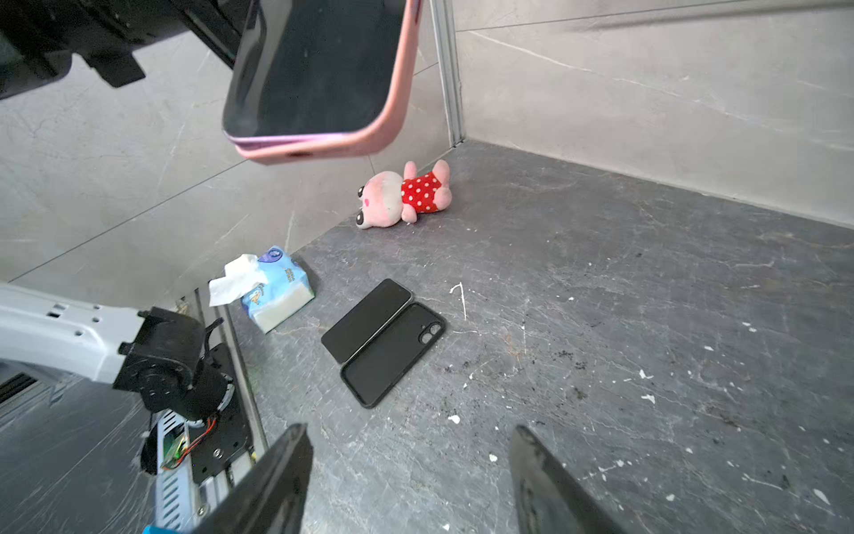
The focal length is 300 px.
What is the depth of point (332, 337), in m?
0.45
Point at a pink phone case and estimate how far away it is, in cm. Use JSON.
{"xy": [363, 141], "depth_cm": 9.6}
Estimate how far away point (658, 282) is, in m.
0.38
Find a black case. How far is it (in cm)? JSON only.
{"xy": [380, 364], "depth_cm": 40.3}
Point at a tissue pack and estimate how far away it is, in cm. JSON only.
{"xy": [274, 301], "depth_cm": 48.7}
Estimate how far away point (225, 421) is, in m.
0.39
